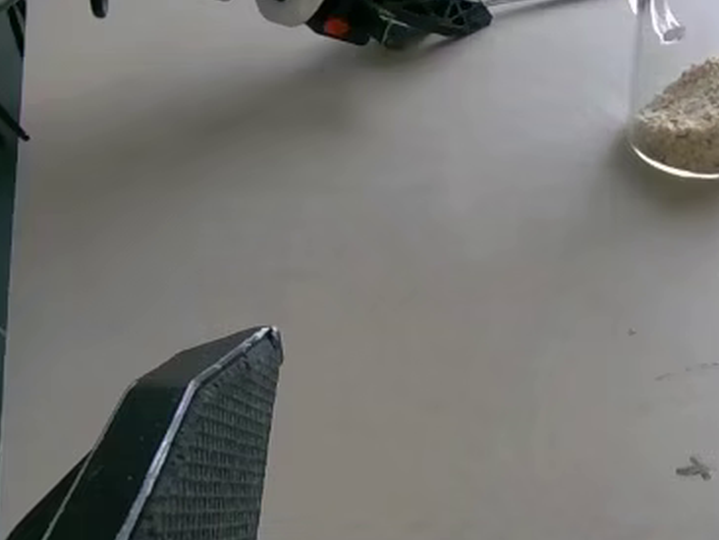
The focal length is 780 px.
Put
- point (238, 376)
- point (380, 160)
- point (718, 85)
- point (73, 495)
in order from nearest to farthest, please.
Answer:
point (73, 495) → point (238, 376) → point (718, 85) → point (380, 160)

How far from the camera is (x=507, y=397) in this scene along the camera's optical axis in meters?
0.232

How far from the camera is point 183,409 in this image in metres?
0.074

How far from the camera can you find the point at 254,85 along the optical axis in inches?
16.49

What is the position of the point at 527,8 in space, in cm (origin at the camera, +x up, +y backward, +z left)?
(14.7, -43.7, -9.5)

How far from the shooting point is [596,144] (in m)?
0.327

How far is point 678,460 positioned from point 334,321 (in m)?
0.121

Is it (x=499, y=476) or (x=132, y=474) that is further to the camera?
(x=499, y=476)

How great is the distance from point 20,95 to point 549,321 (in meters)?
0.339

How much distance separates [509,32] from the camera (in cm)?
41.9

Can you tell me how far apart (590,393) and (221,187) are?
191 millimetres

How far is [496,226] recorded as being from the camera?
0.296 metres

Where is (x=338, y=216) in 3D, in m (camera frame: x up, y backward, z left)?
(0.021, -0.318, 0.008)

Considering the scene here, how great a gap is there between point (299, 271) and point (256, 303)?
0.020 metres

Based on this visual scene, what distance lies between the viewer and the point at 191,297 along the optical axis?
296 mm

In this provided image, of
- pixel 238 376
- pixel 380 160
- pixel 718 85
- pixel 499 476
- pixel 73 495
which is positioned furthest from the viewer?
pixel 380 160

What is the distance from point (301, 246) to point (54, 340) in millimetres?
95

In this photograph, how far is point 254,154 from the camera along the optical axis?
366mm

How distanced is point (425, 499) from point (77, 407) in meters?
0.124

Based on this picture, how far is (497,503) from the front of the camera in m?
0.207

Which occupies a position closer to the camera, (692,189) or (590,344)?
(590,344)

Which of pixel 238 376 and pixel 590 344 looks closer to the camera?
pixel 238 376

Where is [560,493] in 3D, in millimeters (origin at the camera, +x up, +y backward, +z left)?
(-61, -205, -54)
